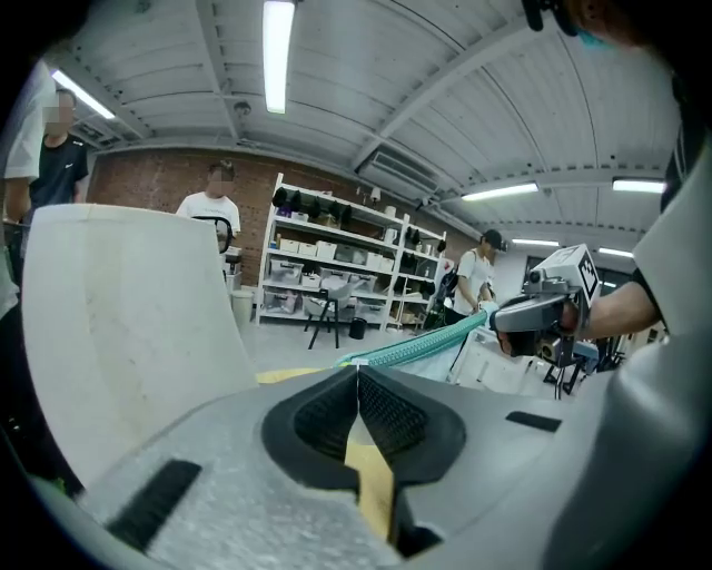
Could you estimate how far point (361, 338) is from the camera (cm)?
Approx. 244.2 cm.
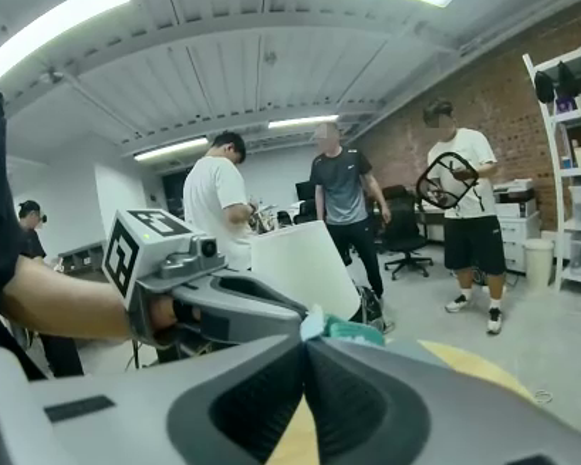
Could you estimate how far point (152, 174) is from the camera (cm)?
Approx. 440.6 cm.
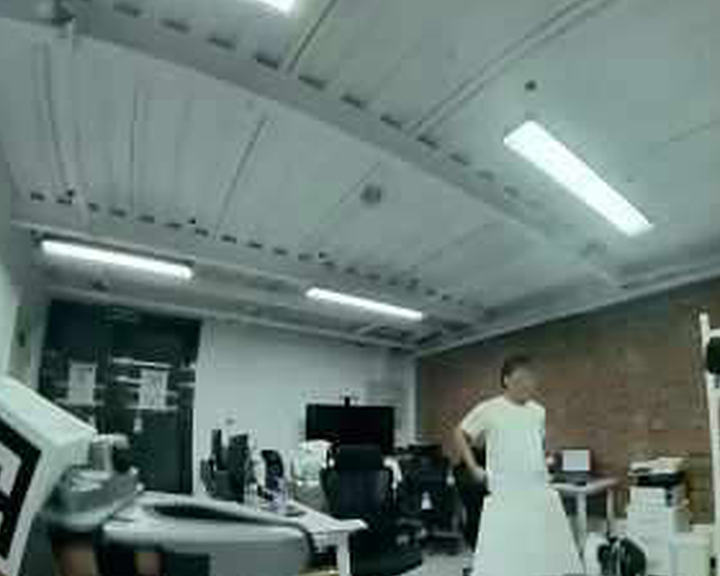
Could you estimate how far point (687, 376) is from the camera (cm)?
Approx. 238.1 cm.
